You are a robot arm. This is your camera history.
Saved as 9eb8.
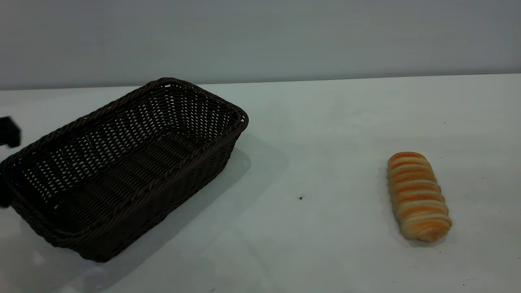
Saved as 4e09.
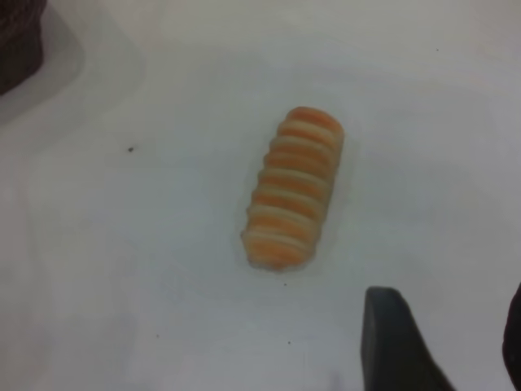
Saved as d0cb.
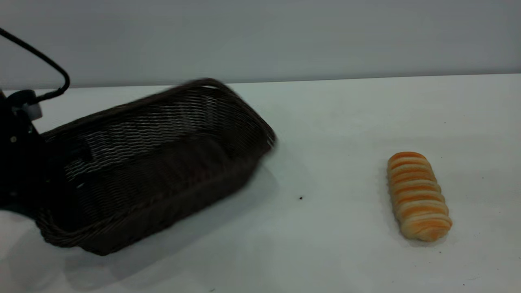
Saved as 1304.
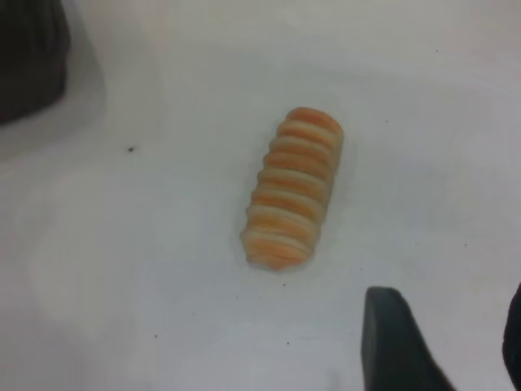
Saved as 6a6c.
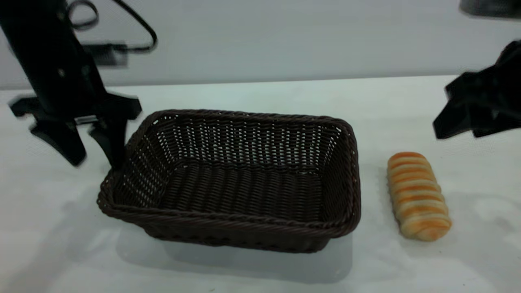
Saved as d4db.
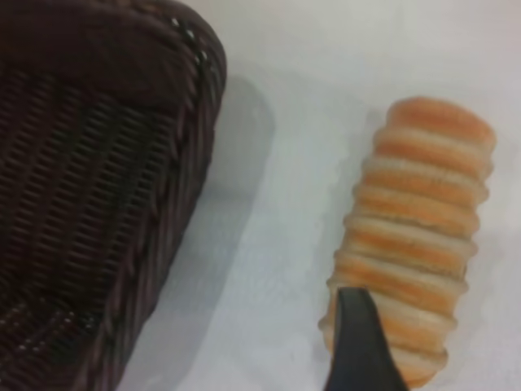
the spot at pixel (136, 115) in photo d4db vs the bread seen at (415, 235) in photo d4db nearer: bread seen at (415, 235) in photo d4db
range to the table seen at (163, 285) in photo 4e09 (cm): 41
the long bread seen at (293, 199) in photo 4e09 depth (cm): 39
